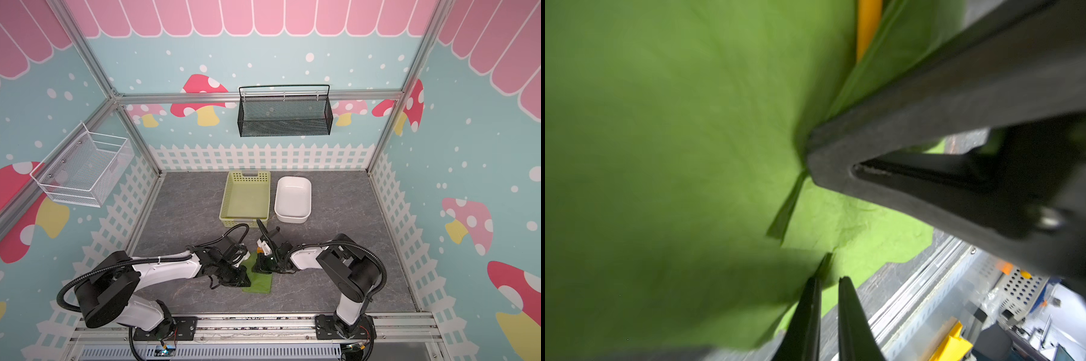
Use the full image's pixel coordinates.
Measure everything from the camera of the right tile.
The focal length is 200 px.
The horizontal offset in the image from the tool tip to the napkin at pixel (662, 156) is 1.5 in left.
